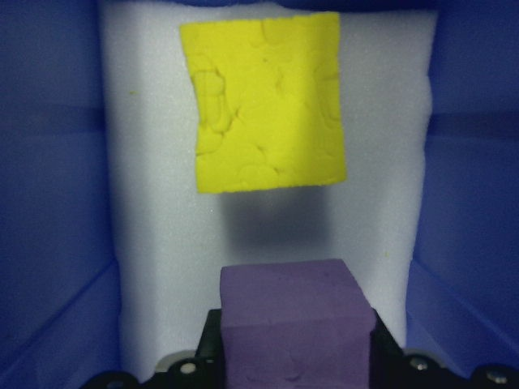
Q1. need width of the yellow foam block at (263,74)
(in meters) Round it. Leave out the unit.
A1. 0.05

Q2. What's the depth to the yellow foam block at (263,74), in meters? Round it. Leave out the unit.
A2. 0.14

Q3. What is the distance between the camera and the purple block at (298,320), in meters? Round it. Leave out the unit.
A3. 0.13

